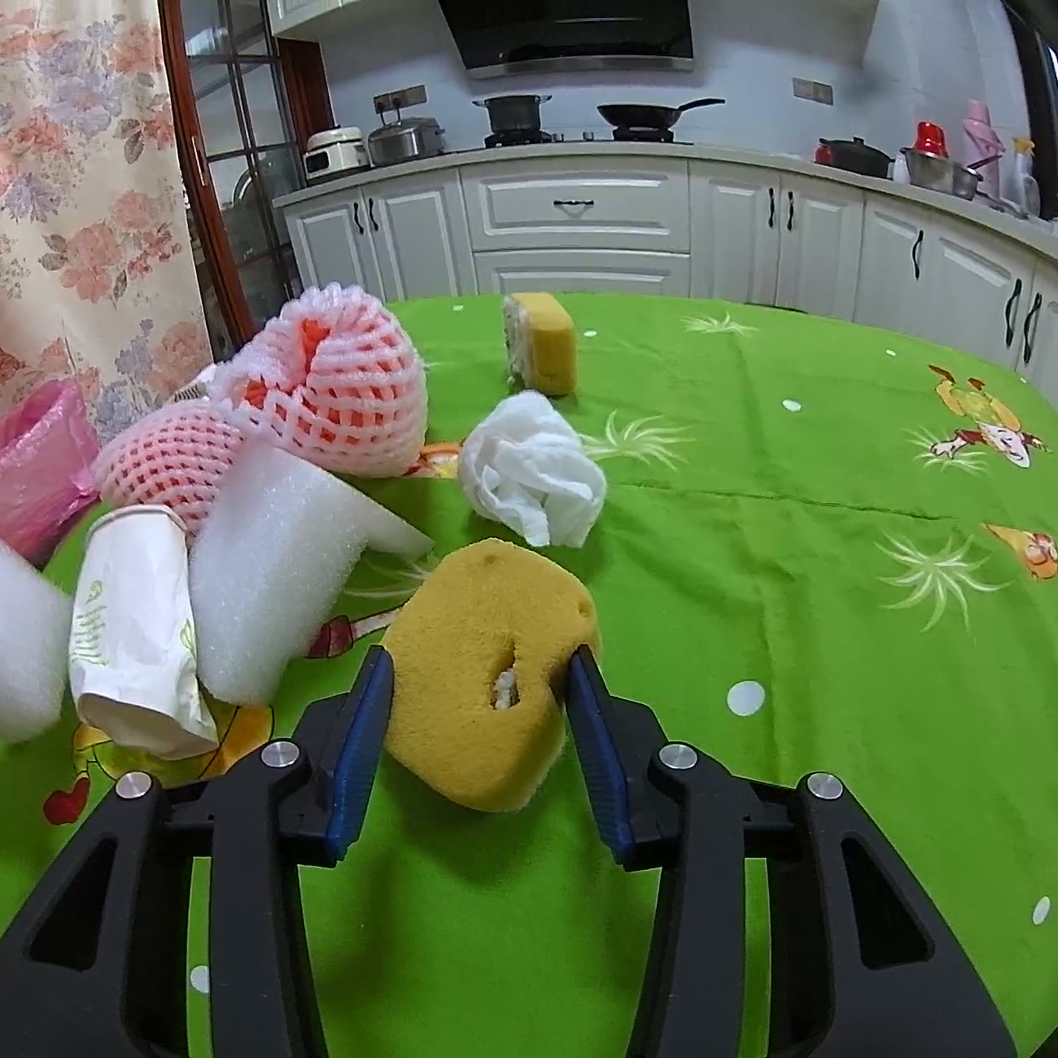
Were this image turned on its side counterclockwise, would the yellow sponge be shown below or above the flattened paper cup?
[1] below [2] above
[2] above
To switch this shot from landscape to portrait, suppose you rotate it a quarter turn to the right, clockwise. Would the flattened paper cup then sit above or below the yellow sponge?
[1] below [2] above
[2] above
